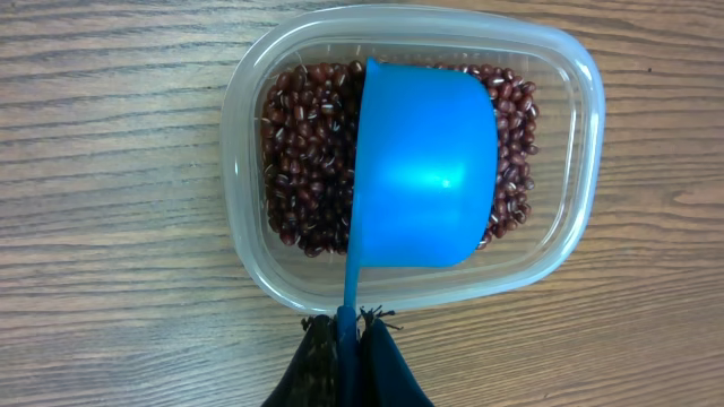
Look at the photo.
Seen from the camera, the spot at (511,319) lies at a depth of 11 in.
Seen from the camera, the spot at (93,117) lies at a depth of 7 in.
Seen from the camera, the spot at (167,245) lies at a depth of 8 in.
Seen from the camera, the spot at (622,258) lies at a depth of 11 in.
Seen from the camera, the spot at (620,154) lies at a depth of 10 in.
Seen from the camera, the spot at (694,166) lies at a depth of 11 in.
